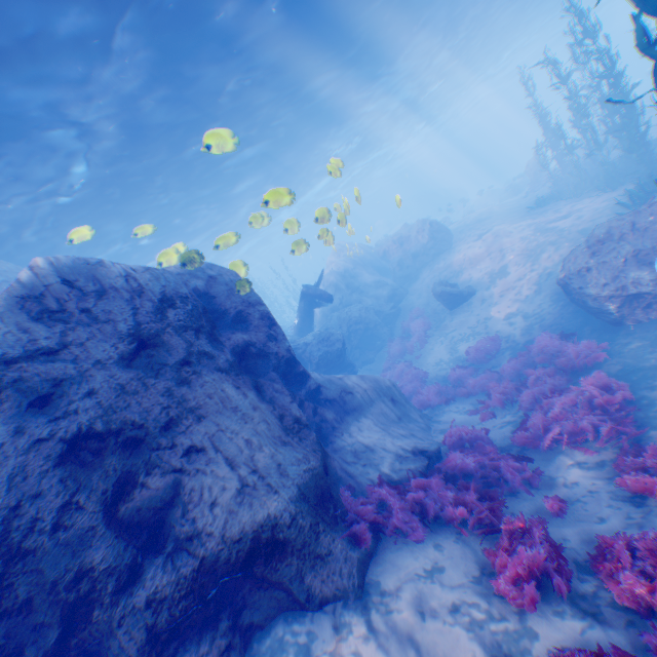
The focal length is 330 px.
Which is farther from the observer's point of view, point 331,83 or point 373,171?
point 373,171

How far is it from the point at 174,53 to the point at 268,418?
39.5 ft

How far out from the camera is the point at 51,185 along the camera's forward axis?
499 inches

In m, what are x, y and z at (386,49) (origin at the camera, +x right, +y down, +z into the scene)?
(3.27, -15.74, 18.55)

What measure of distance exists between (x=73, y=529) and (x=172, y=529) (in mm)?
1214

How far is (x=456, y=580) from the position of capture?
15.3 feet

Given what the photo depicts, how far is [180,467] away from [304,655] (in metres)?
3.05

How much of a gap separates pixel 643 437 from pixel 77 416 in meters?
9.56

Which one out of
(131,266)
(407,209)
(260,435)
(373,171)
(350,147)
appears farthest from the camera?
(407,209)

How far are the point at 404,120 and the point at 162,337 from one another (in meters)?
38.5

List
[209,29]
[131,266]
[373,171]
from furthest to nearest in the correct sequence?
1. [373,171]
2. [209,29]
3. [131,266]

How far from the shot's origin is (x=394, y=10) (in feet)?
51.1

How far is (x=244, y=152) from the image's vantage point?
1973 cm

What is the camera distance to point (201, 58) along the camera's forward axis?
37.2 feet

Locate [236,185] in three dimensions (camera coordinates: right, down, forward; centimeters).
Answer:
(-662, -1032, 2367)

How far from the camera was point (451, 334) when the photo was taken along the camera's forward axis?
53.6 feet

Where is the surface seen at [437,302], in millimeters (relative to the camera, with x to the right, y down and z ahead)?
(6485, -1553, 19484)

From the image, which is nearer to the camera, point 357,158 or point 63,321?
point 63,321

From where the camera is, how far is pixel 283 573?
16.0 feet

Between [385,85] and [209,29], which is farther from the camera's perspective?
[385,85]

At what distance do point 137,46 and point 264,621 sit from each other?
1422 centimetres

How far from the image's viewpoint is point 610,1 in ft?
136

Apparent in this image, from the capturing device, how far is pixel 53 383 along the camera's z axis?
15.2 ft
